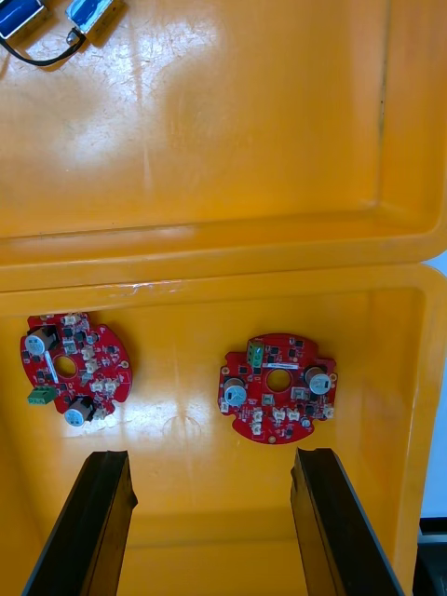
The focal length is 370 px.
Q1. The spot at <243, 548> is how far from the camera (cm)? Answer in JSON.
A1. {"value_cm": 34.6}

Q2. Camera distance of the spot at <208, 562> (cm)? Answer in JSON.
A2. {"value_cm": 34.0}

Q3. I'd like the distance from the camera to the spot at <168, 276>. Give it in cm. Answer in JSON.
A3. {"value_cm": 19.7}

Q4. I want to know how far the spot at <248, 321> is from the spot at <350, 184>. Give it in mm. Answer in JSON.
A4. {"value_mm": 119}

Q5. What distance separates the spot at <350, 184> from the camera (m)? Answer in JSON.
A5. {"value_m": 0.243}

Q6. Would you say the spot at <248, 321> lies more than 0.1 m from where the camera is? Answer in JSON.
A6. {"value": true}

